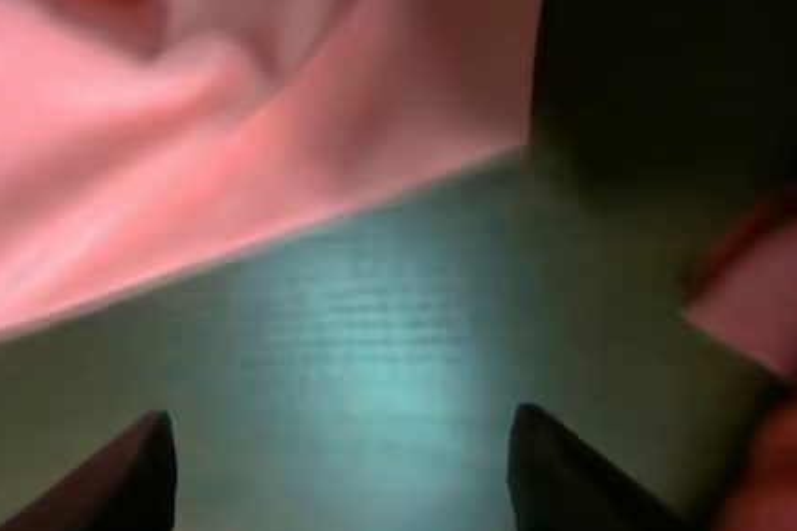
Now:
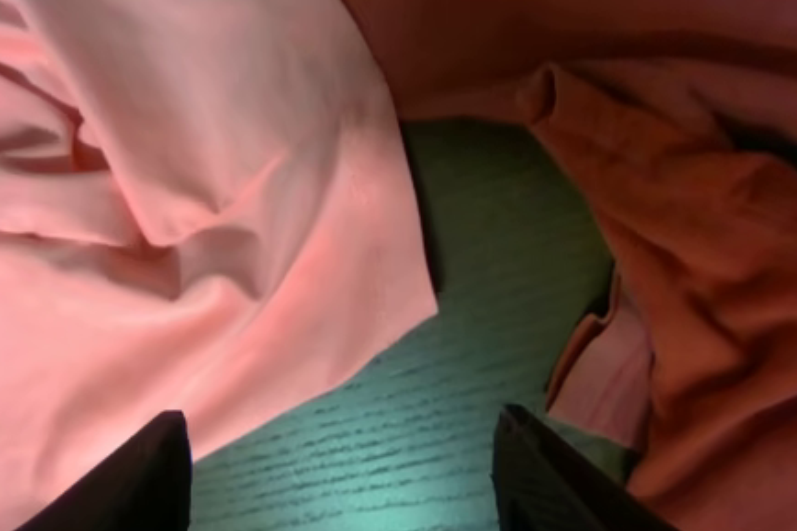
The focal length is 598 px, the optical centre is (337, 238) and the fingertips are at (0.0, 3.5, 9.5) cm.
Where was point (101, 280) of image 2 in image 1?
[41, 11]
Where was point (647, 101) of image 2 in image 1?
out of view
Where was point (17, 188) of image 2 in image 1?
out of view
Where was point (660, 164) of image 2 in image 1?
out of view
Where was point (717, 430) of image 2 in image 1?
out of view
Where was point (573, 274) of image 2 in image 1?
[781, 118]
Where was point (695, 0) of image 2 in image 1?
out of view
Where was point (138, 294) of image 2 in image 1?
[97, 45]
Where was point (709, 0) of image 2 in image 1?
out of view
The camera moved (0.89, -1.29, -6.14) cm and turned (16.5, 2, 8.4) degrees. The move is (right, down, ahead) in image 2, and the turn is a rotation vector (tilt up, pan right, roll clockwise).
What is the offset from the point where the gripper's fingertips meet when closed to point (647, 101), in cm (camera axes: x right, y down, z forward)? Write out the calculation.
Same point in image 1: out of view, so can't triangulate
Estimated depth ≈ 15.8 cm
Right of the camera = (x - centre x) * depth / focal length = (647 - 337) * 15.8 / 598 = 8.2 cm
Down from the camera = (y - centre y) * depth / focal length = (101 - 238) * 15.8 / 598 = -3.6 cm
From the fingertips = (right, down, depth) - fingertips = (8.2, -3.6, 15.8) - (0.0, 3.5, 9.5) = (8.2, -7.1, 6.3) cm
If I closed now, would that point be between the fingertips? no
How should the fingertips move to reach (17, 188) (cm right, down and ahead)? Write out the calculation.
Same point in image 1: out of view, so can't triangulate
Estimated depth ≈ 19.1 cm
Right of the camera = (x - centre x) * depth / focal length = (17 - 337) * 19.1 / 598 = -10.2 cm
Down from the camera = (y - centre y) * depth / focal length = (188 - 238) * 19.1 / 598 = -1.6 cm
From the fingertips = (right, down, depth) - fingertips = (-10.2, -1.6, 19.1) - (0.0, 3.5, 9.5) = (-10.2, -5.1, 9.6) cm
If I closed now, would that point be between the fingertips? no
